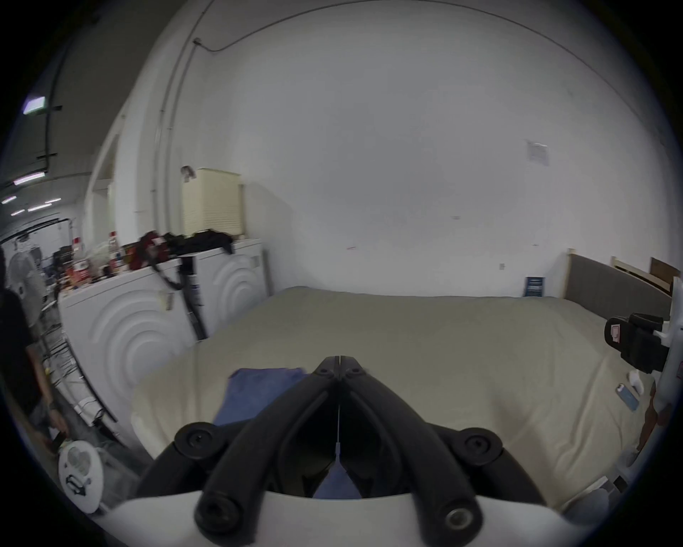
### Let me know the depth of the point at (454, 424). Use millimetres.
326

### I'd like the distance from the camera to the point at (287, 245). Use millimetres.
1342

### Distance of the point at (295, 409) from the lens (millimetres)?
64

